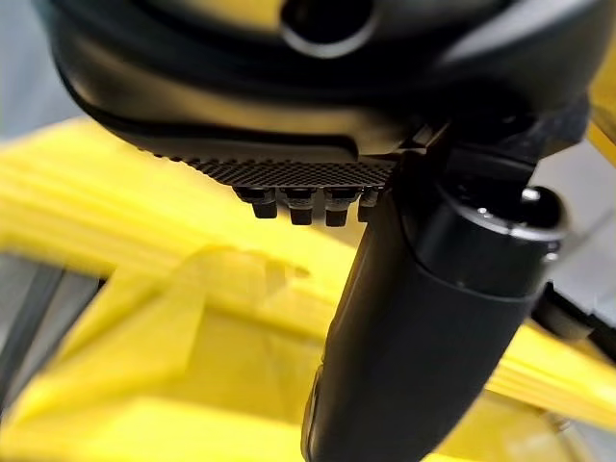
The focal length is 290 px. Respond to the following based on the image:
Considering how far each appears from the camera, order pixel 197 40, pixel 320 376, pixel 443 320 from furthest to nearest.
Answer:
pixel 320 376
pixel 443 320
pixel 197 40

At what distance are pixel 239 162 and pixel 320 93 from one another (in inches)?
1.38

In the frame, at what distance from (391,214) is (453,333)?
3.1cm

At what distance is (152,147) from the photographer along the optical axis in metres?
0.068

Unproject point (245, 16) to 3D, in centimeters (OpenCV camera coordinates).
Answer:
(-1.1, -3.3, 4.3)

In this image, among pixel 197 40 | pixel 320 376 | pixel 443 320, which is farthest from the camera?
pixel 320 376

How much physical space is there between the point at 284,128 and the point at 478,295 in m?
0.054

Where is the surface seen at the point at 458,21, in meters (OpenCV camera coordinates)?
(0.020, -0.033, 0.043)

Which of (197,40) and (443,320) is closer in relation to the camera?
(197,40)

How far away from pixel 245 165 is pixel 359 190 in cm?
4.6

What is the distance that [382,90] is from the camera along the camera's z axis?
0.052 m

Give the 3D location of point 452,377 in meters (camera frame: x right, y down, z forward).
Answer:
(0.032, 0.033, 0.073)

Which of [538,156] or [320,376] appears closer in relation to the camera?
[538,156]

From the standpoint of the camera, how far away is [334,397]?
0.088 meters

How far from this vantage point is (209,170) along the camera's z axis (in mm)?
85

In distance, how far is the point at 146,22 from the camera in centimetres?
4.3

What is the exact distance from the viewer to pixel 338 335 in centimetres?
8.8

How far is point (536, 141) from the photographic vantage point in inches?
2.16

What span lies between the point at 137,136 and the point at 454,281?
75 millimetres

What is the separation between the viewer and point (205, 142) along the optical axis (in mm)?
66

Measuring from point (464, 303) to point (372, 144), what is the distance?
40mm

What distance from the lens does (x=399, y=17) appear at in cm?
4.3
